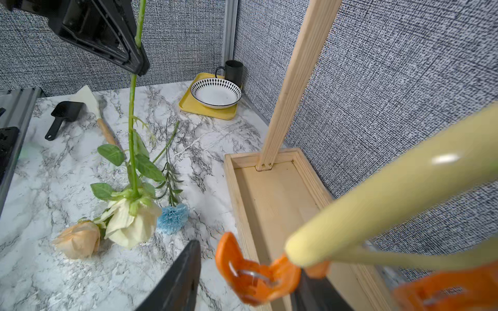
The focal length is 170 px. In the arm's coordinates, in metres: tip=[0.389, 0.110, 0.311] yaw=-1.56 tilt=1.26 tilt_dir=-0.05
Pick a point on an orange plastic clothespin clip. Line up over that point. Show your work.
Orange plastic clothespin clip: pixel (255, 277)
Going straight down, the gripper lands at: (244, 250)
Gap right in the picture ≈ 0.005 m
Gap up in the picture ≈ -0.012 m
Picture right, in the arm's axes = (cos(yaw), sin(yaw)) = (cos(-1.56), sin(-1.56)) = (0.011, -1.000)
Picture up, in the arm's axes = (-sin(yaw), cos(yaw)) = (1.000, 0.011)
Move = gap right × picture right + gap up × picture up = 0.005 × (0.011, -1.000) + (-0.012) × (1.000, 0.011) = (-0.012, -0.005) m
Target = tip + move = (0.389, 0.110) + (-0.012, -0.005) = (0.377, 0.105) m
Distance to move = √((-0.012)² + (-0.005)²) = 0.013 m
Lined up already (within 0.02 m)? 0.013 < 0.02, so yes
